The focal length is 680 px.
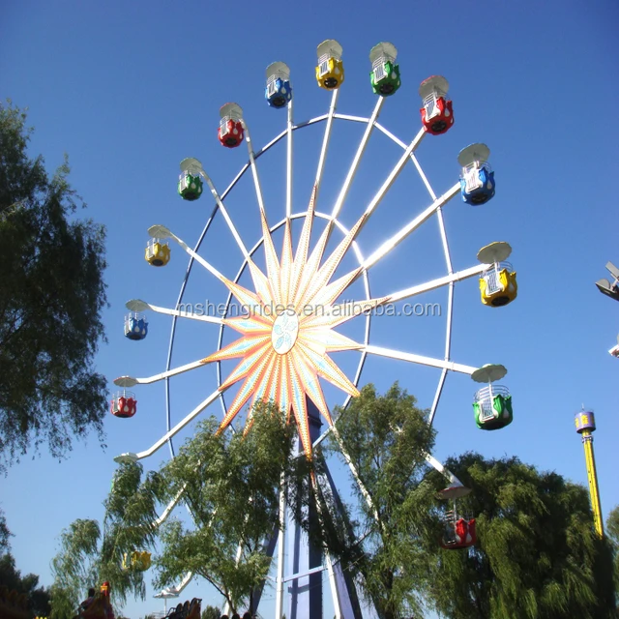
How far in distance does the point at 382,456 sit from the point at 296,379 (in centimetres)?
322

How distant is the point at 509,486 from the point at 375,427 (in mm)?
5657

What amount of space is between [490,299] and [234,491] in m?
6.79

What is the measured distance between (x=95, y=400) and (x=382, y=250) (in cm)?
780

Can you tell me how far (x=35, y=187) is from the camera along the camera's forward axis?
45.9 feet

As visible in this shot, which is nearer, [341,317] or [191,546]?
[191,546]

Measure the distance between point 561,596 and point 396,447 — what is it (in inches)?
271

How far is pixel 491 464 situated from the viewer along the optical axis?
68.0 feet

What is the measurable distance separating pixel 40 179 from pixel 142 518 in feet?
32.4

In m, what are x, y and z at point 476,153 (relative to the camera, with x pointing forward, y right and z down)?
(15.77, 3.86, -3.61)

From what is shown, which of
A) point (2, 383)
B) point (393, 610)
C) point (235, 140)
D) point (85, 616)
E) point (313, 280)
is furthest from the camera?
point (235, 140)

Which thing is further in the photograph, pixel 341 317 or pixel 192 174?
pixel 192 174

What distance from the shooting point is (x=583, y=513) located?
67.5ft

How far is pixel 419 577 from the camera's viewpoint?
14.2 m

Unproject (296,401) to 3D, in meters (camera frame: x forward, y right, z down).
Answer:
(17.56, -0.34, 2.38)

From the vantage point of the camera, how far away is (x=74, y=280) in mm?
13820

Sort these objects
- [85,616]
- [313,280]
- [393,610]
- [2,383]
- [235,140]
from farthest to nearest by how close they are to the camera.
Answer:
1. [235,140]
2. [313,280]
3. [393,610]
4. [2,383]
5. [85,616]

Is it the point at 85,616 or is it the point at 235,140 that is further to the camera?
the point at 235,140

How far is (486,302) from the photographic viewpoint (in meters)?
14.8

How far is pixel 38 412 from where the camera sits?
13492 mm

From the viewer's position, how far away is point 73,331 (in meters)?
13.7

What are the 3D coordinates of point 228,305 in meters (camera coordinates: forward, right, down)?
(21.30, -2.52, -0.14)

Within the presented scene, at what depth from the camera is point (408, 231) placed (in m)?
17.3
